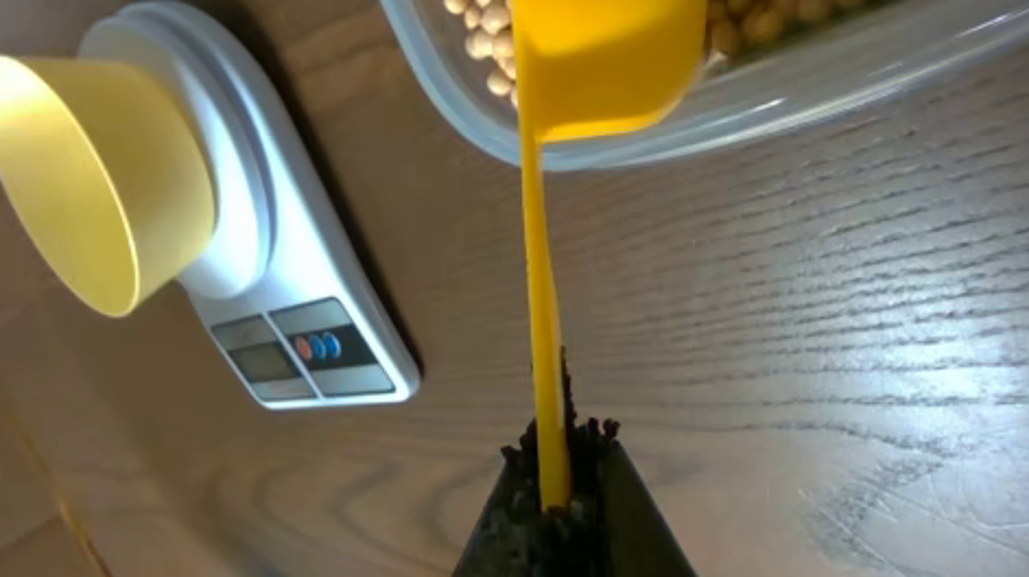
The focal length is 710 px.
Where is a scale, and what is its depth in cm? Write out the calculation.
Position in the image: (287, 307)
Edge pixels: (136, 5), (339, 405)
Size in pixels = sqrt((339 - 136)^2 + (405 - 5)^2) = 449 px
True size: about 21.5 cm
Distance from the camera = focal length * true size / size in pixels = 710 * 21.5 / 449 = 34.0 cm
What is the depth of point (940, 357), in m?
0.20
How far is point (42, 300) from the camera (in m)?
0.66
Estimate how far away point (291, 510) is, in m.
0.51
